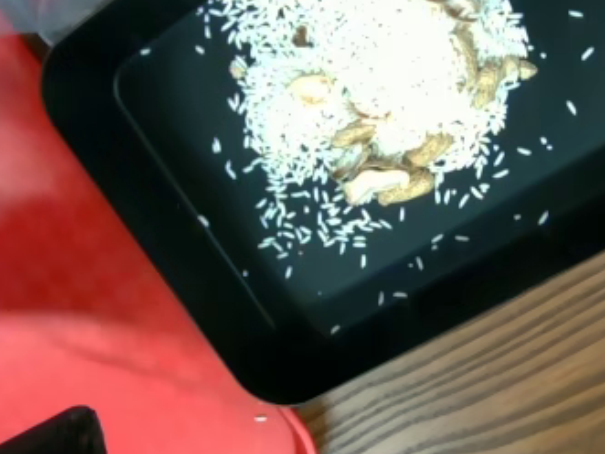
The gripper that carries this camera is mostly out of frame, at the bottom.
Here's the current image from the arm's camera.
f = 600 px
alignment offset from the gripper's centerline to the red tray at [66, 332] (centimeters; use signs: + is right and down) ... [-17, 12]
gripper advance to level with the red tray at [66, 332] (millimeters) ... 192
